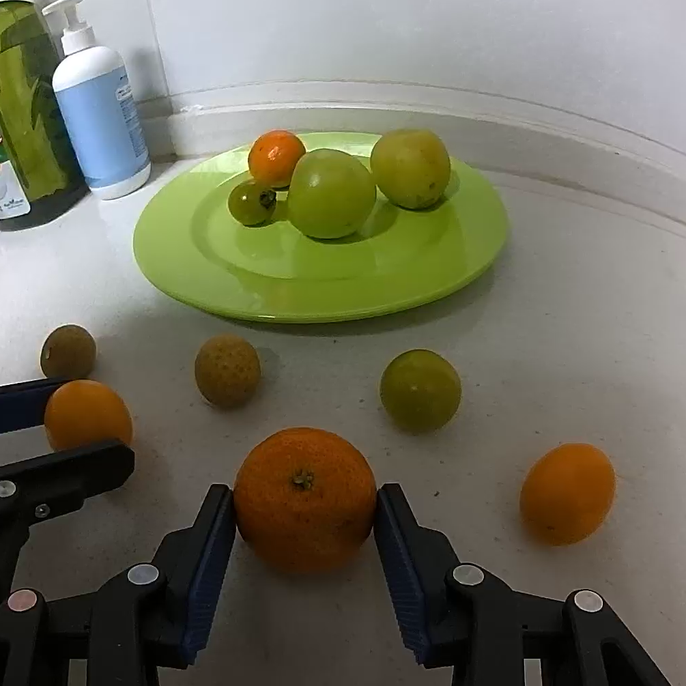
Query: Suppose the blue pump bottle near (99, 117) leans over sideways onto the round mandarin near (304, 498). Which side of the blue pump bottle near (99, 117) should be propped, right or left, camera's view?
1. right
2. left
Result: 1
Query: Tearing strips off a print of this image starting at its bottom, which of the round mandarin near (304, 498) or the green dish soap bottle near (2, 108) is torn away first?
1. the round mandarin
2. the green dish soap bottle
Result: 1
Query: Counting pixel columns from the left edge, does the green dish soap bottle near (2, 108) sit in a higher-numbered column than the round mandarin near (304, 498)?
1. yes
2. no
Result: 2
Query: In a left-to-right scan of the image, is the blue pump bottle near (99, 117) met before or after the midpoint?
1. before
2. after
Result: 1
